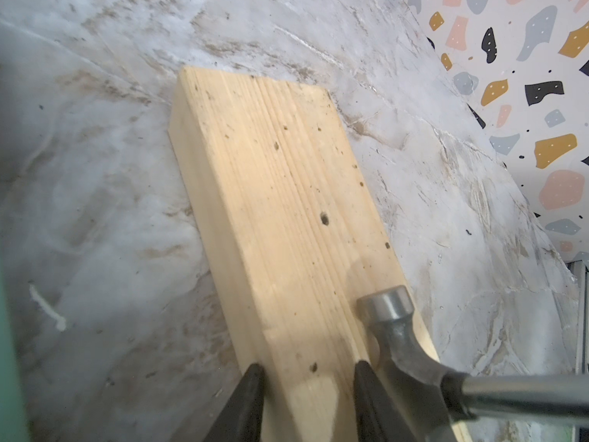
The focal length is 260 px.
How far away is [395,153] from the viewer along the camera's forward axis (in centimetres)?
23.1

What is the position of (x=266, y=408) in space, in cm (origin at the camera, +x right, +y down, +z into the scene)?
(-1.0, 6.1, 8.9)

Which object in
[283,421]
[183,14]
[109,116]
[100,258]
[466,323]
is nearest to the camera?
[283,421]

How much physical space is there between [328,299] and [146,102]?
124 millimetres

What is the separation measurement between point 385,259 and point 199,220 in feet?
0.29

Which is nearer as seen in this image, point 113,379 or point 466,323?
point 113,379

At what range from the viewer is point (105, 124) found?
121 mm

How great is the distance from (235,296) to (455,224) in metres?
0.23

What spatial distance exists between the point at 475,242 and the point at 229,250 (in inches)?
9.97

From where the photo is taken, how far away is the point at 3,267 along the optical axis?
9.0 cm

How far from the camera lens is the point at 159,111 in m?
0.14

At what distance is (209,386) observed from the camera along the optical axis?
0.342ft

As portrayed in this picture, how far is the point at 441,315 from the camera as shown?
186mm

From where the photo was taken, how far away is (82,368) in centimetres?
9.0

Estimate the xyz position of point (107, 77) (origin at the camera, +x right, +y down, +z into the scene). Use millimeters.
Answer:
(-88, -63, 129)

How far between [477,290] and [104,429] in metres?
0.26

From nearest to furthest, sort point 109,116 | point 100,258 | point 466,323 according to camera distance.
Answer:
point 100,258, point 109,116, point 466,323

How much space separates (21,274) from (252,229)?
7.7 cm

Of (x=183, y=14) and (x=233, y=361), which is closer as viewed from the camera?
(x=233, y=361)

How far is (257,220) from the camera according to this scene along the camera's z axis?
0.324ft

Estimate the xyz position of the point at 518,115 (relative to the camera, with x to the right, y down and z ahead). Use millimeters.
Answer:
(345, -151, 385)

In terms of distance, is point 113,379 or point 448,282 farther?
point 448,282

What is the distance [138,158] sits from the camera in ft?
0.40
